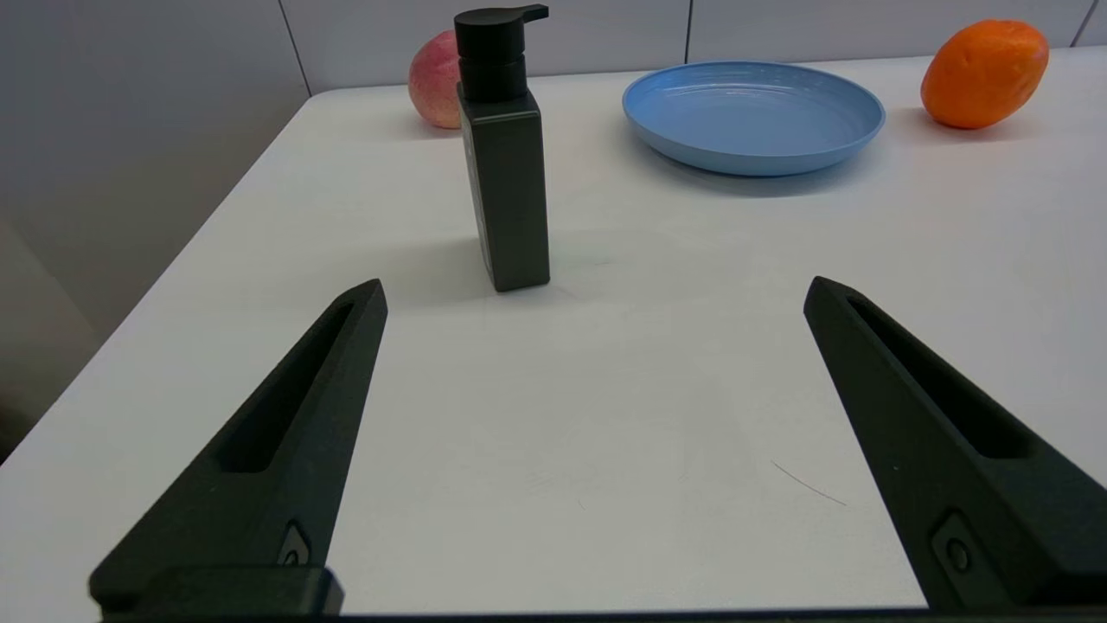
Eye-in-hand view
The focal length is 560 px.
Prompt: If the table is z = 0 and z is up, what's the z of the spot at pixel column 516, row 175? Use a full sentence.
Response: Measured up from the table, the spot at pixel column 516, row 175 is at 2.8 in.

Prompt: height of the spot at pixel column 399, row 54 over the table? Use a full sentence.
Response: Relative to the table, the height of the spot at pixel column 399, row 54 is 1.2 in.

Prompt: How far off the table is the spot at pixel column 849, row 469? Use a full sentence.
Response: Measured up from the table, the spot at pixel column 849, row 469 is at 0.0 in.

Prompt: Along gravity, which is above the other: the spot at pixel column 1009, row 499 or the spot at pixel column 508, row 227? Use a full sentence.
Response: The one that's higher is the spot at pixel column 1009, row 499.

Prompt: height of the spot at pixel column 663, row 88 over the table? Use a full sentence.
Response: The spot at pixel column 663, row 88 is 0.7 in above the table.

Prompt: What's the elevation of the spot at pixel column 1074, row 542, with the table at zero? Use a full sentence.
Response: Relative to the table, the height of the spot at pixel column 1074, row 542 is 5.3 in.

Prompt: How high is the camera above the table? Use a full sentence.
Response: The camera is 7.8 in above the table.

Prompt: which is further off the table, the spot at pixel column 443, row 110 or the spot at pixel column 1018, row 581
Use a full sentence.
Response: Of the spot at pixel column 443, row 110 and the spot at pixel column 1018, row 581, the spot at pixel column 1018, row 581 is higher.

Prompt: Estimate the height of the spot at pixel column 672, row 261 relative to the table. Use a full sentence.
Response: Relative to the table, the height of the spot at pixel column 672, row 261 is 0.0 in.

